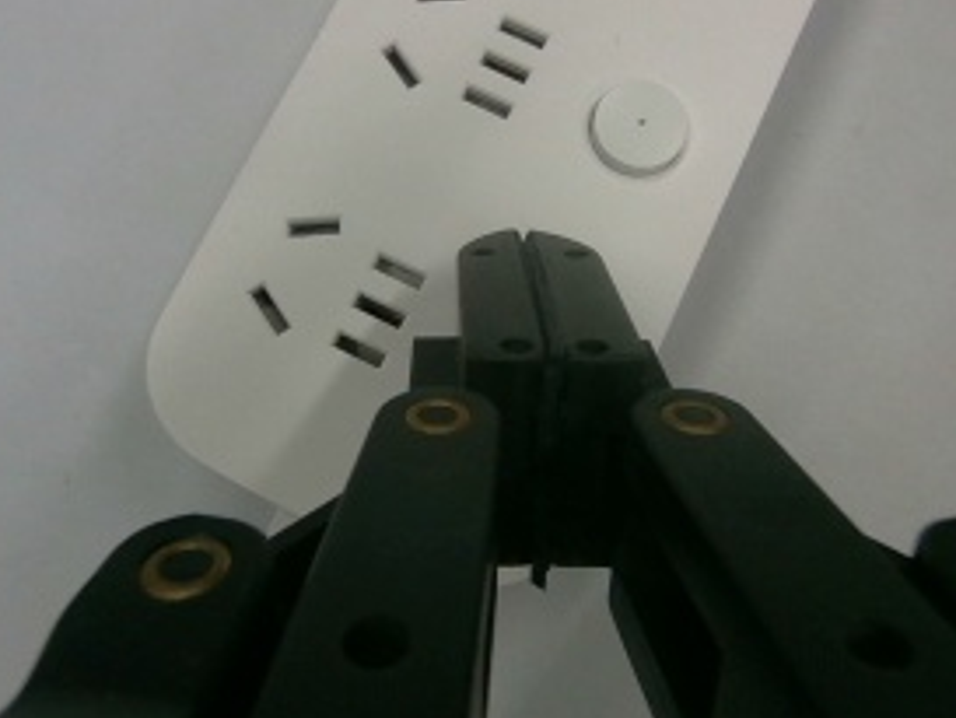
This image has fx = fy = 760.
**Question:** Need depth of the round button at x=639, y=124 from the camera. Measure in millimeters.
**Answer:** approximately 116 millimeters

